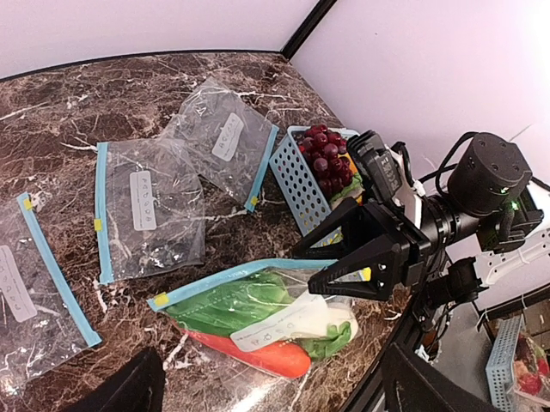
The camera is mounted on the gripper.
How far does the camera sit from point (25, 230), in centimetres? 26.0 cm.
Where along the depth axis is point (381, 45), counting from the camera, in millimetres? 665 mm.
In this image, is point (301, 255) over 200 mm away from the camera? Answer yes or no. Yes.
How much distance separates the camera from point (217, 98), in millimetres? 502 mm.
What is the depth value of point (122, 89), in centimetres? 43.1 cm.
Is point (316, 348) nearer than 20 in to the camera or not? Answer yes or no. Yes.
